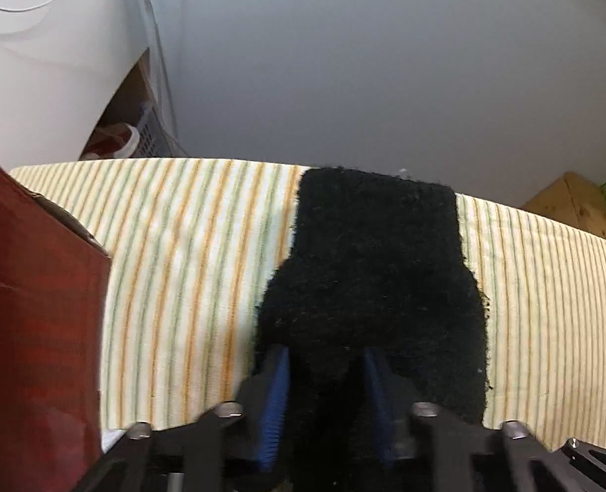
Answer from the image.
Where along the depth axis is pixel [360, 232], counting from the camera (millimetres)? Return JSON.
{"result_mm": 127}
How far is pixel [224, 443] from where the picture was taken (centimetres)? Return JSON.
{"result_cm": 6.3}
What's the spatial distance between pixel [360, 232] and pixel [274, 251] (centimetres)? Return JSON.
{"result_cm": 4.2}
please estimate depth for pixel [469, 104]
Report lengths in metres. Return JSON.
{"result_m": 0.464}
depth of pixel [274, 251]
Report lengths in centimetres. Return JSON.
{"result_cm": 14.4}
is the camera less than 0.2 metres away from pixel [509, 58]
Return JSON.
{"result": false}
